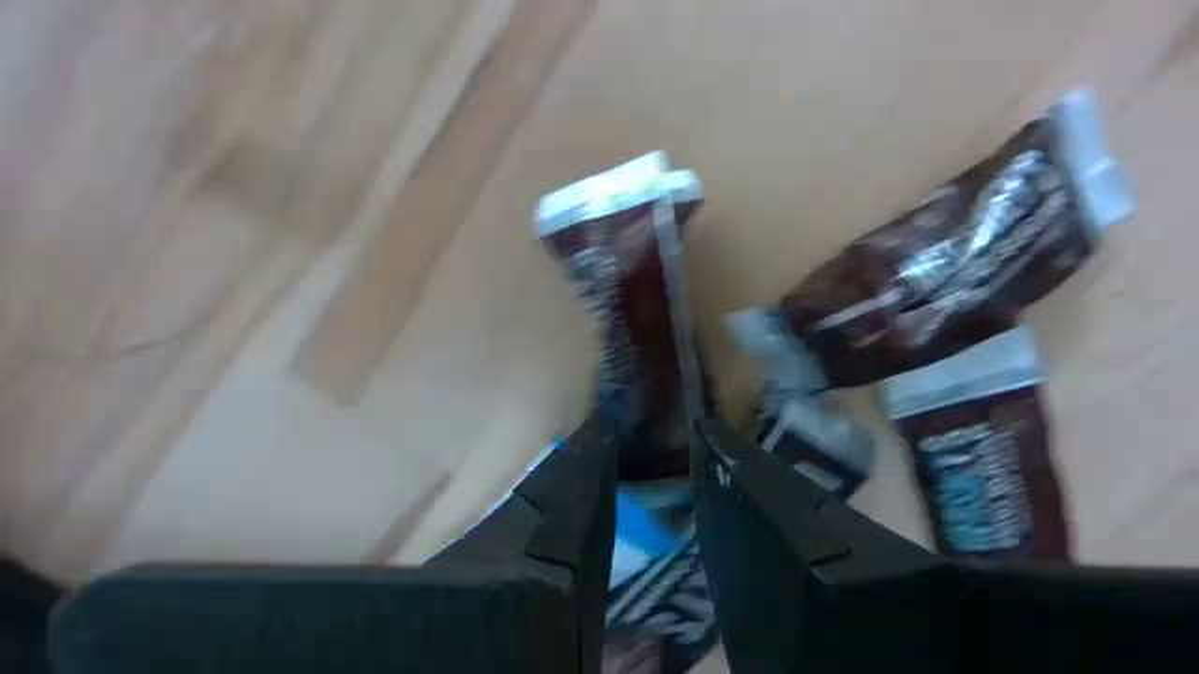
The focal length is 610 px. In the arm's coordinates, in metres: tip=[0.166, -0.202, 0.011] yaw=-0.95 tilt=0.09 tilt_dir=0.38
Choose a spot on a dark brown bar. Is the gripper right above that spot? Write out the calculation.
Dark brown bar: at (628, 337)
Going straight down, the gripper lands at: (658, 441)
Gap right in the picture ≈ -0.005 m
Gap up in the picture ≈ 0.020 m
Picture right, in the arm's axes = (cos(yaw), sin(yaw)) = (cos(-0.95), sin(-0.95)) = (0.582, -0.813)
Picture up, in the arm's axes = (-sin(yaw), cos(yaw)) = (0.813, 0.582)
Move = gap right × picture right + gap up × picture up = -0.005 × (0.582, -0.813) + 0.020 × (0.813, 0.582) = (0.013, 0.016) m
Target = tip + move = (0.166, -0.202) + (0.013, 0.016) = (0.179, -0.186) m
Distance to move = √(0.013² + 0.016²) = 0.021 m
Lined up (within 0.02 m)? 0.021 ≥ 0.02, so no
